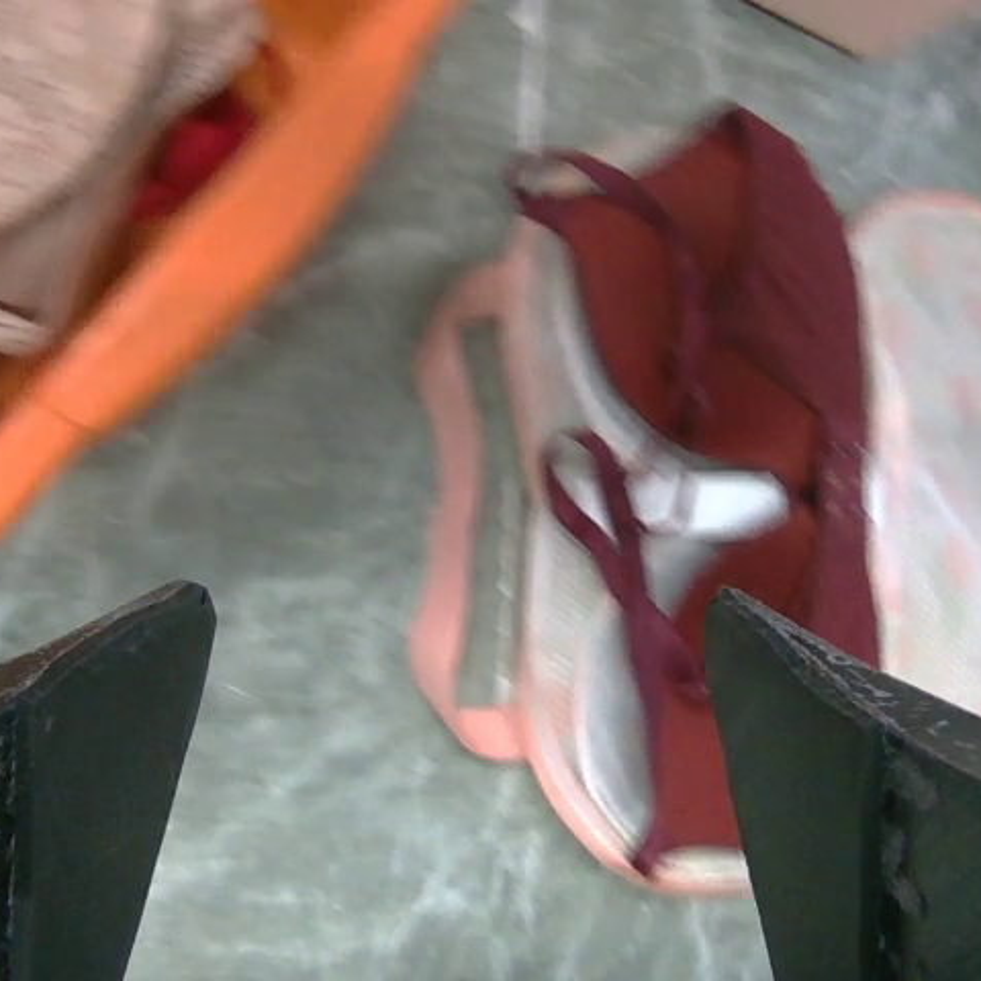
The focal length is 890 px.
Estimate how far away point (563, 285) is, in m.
0.340
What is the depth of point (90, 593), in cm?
30.6
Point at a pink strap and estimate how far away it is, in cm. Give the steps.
Location: (483, 724)
Edge pixels: (453, 286), (468, 750)
Size in the image = sqrt((468 - 453)^2 + (750 - 286)^2) = 464 px
True size ≈ 18.5 cm
Distance from the camera = focal length * true size / size in the image = 890 * 18.5 / 464 = 35.5 cm
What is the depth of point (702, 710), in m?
0.336
